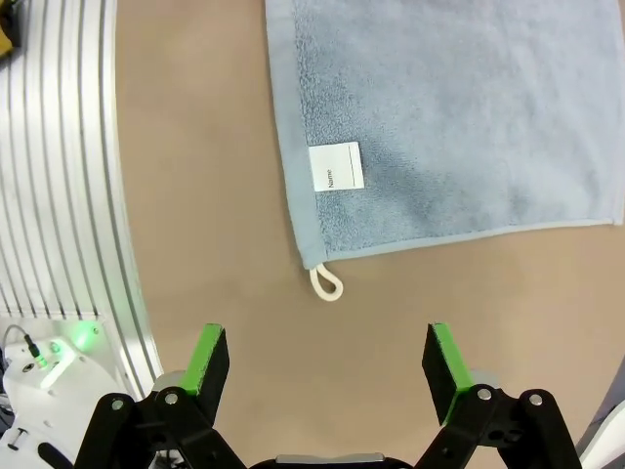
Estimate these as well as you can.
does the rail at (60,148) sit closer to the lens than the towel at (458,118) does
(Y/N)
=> N
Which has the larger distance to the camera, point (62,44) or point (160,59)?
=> point (62,44)
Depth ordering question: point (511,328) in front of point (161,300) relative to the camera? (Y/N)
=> N
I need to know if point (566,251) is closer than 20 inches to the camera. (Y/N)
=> Y
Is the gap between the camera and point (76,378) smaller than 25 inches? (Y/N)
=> Y
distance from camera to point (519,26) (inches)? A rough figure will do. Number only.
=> 8
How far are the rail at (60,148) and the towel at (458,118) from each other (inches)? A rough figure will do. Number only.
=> 16
